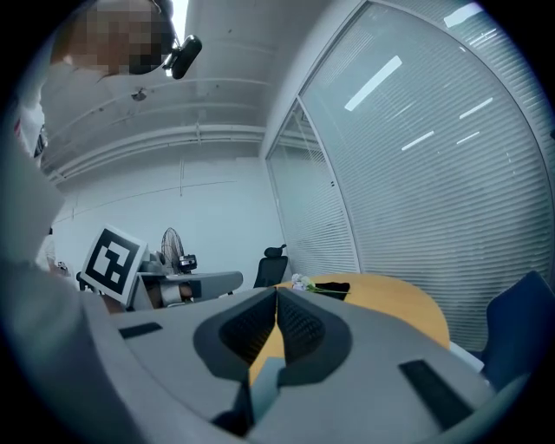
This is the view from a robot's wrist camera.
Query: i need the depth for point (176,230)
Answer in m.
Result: Approximately 1.55 meters.
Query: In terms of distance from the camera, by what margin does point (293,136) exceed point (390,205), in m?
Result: I'd say 0.71 meters.
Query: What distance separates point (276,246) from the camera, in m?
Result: About 1.94 meters from the camera.
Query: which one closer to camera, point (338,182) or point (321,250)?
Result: It's point (338,182).
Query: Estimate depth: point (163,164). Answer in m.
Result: About 1.64 meters from the camera.
